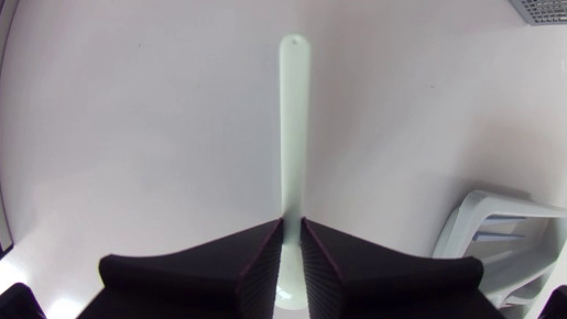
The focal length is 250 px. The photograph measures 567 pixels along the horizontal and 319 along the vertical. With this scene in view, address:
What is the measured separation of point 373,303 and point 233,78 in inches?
3.89

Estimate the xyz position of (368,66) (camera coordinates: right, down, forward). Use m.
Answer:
(0.043, -0.047, 0.116)

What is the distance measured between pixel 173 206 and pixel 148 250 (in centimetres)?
3.2

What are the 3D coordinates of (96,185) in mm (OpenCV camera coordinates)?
(-95, 13, 101)

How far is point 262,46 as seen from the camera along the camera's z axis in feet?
0.34

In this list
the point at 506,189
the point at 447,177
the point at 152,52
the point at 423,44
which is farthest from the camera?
the point at 506,189

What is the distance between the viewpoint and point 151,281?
0.04 meters

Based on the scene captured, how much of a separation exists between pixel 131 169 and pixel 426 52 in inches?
6.77

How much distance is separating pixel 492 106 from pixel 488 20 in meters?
0.07

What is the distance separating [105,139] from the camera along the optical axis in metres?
0.10

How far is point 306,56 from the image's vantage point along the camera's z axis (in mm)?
108

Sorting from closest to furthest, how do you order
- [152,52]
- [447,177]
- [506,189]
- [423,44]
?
[152,52]
[423,44]
[447,177]
[506,189]

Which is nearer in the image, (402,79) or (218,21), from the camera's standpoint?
(218,21)

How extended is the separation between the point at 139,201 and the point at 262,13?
107mm

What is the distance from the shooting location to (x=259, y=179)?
0.12 metres

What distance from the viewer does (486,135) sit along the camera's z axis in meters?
0.15

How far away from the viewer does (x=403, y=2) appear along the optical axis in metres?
0.11

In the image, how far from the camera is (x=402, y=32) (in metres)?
0.12

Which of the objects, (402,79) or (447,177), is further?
(447,177)

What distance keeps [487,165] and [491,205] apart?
56mm

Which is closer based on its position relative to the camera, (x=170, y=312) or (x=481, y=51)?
(x=170, y=312)

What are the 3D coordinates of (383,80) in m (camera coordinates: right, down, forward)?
(0.052, -0.041, 0.119)

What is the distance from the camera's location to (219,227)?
119 mm
